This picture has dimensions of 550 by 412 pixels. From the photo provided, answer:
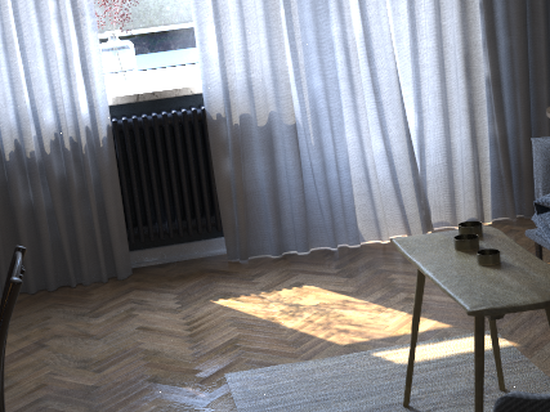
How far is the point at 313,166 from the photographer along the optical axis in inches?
211

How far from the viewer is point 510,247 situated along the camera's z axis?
128 inches

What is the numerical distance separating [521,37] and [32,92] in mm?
2272

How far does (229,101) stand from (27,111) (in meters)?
0.91

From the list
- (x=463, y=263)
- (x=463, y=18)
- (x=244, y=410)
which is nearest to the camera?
(x=463, y=263)

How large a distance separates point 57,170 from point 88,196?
18cm

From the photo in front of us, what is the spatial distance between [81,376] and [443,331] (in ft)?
4.40

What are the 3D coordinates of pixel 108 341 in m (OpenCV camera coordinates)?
(-0.66, 0.54, 4.51)

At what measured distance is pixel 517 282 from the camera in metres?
2.94

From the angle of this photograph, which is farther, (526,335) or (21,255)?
(526,335)

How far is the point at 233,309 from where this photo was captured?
15.5 ft

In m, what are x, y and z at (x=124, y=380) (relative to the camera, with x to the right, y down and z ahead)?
(-0.54, 0.63, 4.08)

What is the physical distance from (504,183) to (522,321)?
1.47 meters

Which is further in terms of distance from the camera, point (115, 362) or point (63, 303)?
point (63, 303)

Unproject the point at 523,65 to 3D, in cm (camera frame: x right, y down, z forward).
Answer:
(117, -66, 544)

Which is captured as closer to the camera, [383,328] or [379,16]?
[383,328]

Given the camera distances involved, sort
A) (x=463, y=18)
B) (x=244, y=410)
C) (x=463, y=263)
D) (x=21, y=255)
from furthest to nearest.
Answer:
(x=463, y=18), (x=244, y=410), (x=463, y=263), (x=21, y=255)

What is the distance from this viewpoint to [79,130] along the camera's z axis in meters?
5.14

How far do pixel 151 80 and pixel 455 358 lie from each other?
234 cm

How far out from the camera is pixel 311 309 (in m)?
4.62

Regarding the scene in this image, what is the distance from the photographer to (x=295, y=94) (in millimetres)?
5322

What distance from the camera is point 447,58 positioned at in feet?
17.6

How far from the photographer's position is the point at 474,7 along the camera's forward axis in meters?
5.34
